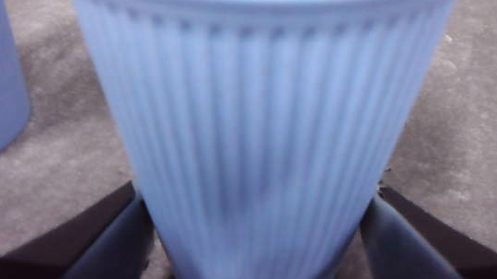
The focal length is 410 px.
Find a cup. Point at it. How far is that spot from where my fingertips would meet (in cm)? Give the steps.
Where the fingertips would meet: at (258, 183), depth ~ 13.4 cm
Cup: at (260, 96), depth ~ 6.0 cm
Ahead = object depth - fingertip depth = 6.0 - 13.4 = -7.4 cm
Right of the fingertips ~ 0.0 cm
Down from the fingertips ~ -2.7 cm
Straight-line distance = sqrt(ahead**2 + right**2 + down**2) = sqrt((-7.4)**2 + 0.0**2 + (-2.7)**2) = 7.9 cm
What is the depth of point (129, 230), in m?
0.104
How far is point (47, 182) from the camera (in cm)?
16.6
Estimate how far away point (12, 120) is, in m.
0.176
